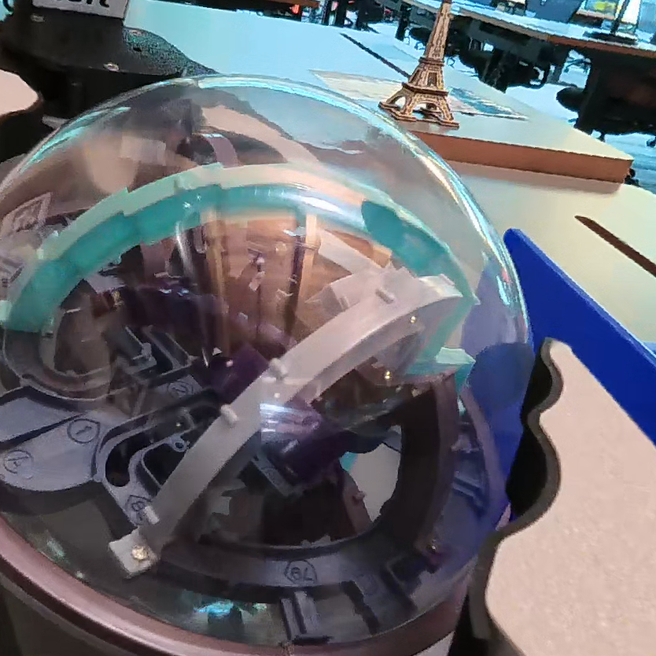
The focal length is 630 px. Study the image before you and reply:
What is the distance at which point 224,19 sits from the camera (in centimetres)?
152.3

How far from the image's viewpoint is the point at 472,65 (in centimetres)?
464.4

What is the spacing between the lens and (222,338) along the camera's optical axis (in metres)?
0.116

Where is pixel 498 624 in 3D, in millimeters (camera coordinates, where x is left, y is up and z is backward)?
(-18, -32, -70)

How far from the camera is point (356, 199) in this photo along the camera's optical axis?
0.129m

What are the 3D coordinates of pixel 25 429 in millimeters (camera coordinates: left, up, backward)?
(59, -19, -114)

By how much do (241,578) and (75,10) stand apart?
24.9 cm

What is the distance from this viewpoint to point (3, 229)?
126 mm

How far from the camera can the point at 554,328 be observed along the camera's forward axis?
0.806 ft

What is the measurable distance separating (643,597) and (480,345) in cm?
6.2

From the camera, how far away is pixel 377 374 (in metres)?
0.119

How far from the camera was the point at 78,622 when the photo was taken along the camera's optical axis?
105 millimetres

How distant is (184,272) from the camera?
117mm

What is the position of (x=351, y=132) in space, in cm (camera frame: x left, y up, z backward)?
(-0.3, 4.0, -13.8)
